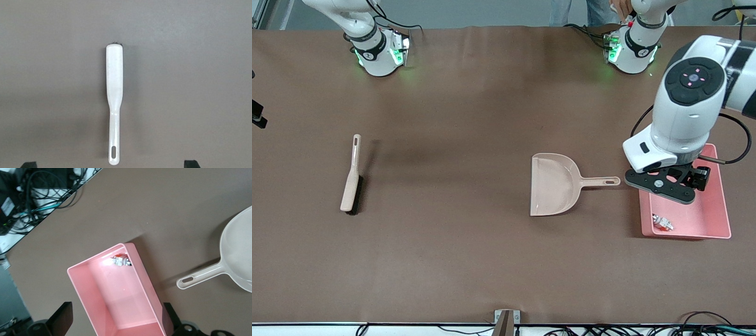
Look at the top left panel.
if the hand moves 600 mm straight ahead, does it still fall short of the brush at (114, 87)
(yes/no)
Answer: no
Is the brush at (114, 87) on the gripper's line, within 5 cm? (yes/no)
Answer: yes
